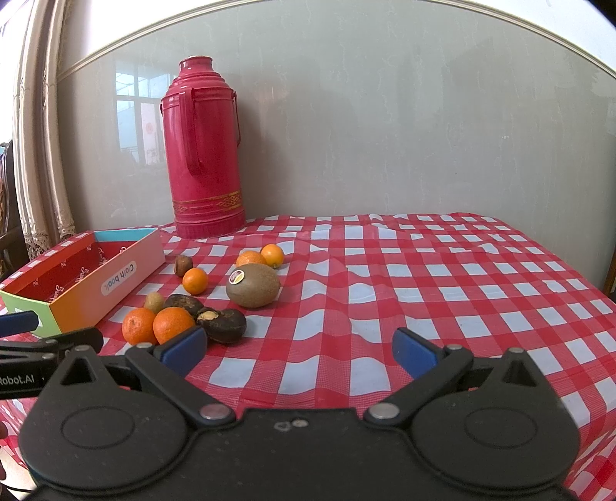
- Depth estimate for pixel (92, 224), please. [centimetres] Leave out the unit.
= 71.0
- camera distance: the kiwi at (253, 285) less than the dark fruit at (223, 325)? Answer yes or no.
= No
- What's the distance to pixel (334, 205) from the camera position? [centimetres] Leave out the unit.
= 61.8
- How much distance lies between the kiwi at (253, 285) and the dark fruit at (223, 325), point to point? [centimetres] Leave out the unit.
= 5.8
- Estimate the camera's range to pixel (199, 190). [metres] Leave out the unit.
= 0.483
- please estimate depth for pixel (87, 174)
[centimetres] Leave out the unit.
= 64.9
